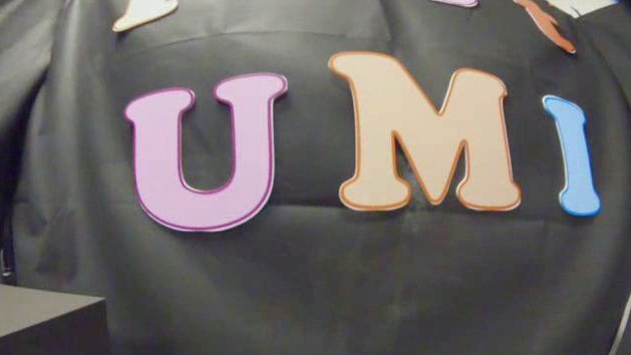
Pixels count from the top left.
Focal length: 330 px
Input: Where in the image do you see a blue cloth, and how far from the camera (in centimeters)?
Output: can't see any blue cloth
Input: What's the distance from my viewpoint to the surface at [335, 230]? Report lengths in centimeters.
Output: 39.2 centimeters
